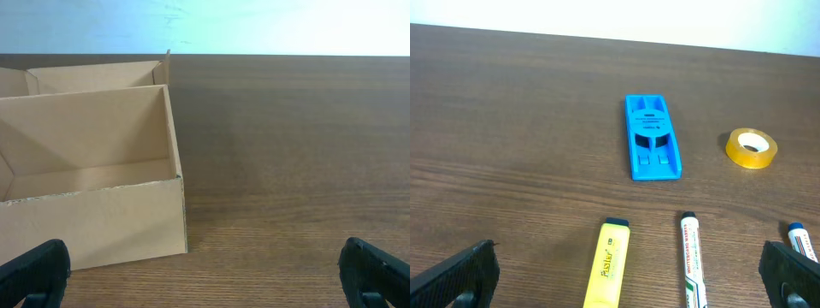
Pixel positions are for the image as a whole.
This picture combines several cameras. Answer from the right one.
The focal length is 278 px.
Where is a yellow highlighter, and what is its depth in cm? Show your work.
Location: (608, 265)
Opposite edges: (593, 262), (624, 267)
Apparent size = √((624 − 593)² + (267 − 262)²) = 31 px
True size ≈ 2.6 cm
Depth = focal length × true size ÷ apparent size = 278 × 2.6 ÷ 31 = 23.3 cm
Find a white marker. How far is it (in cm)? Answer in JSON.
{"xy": [691, 256], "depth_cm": 23.1}
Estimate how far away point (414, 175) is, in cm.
29.4
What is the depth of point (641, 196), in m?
0.290
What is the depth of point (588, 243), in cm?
24.9
